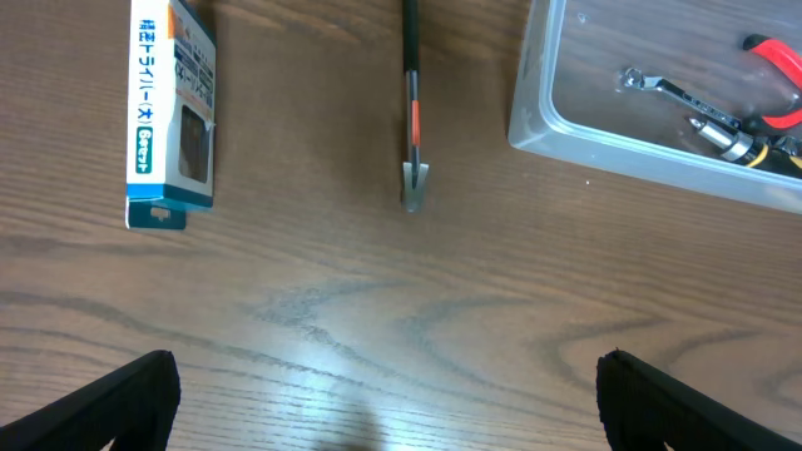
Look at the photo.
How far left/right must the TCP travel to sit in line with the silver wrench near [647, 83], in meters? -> 0.203 to the right
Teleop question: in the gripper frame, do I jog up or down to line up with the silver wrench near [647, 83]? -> up
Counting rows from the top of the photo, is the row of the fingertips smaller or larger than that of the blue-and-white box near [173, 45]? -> larger
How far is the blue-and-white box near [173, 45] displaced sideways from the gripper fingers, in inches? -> 5.4 to the left
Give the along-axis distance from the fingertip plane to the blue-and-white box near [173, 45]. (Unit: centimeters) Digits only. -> 19.1
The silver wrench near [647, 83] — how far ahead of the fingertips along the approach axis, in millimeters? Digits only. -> 285
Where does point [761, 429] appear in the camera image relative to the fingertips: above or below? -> below
